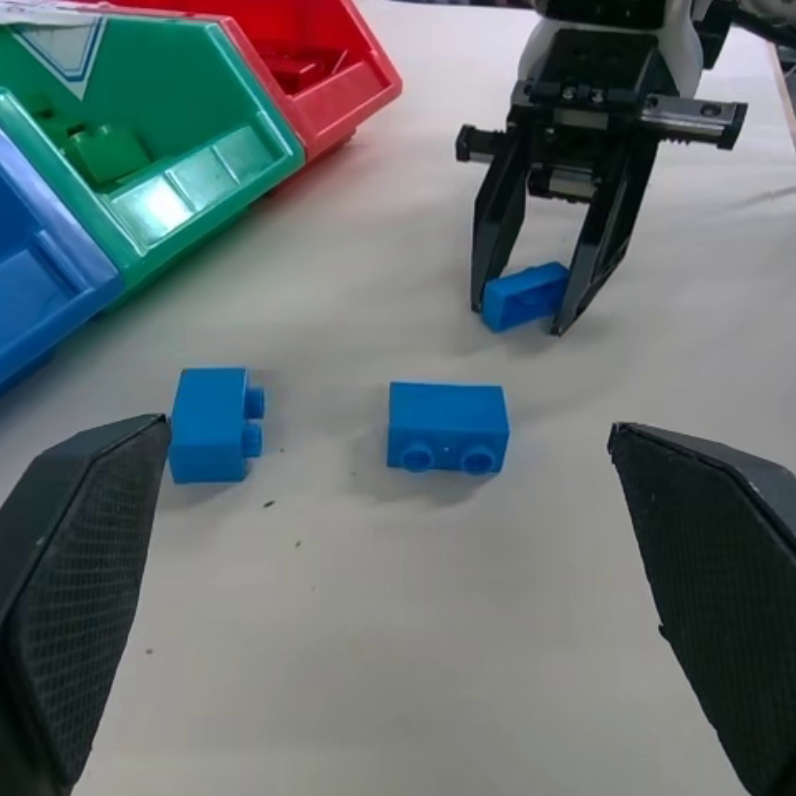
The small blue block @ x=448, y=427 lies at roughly 0.17 m from the camera.
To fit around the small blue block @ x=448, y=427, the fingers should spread 0.03 m.
